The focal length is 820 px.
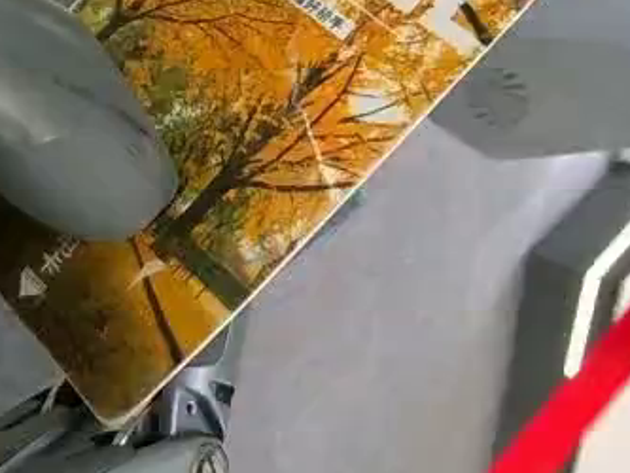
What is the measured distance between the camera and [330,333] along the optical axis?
2364mm

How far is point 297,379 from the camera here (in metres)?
2.272

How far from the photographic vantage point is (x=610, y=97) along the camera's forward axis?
118.7 centimetres

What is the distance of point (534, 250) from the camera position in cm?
361.4

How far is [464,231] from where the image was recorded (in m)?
2.945

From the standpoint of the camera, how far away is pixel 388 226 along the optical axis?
2.456 metres

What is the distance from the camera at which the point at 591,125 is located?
1226 millimetres

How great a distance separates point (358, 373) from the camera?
2.583m
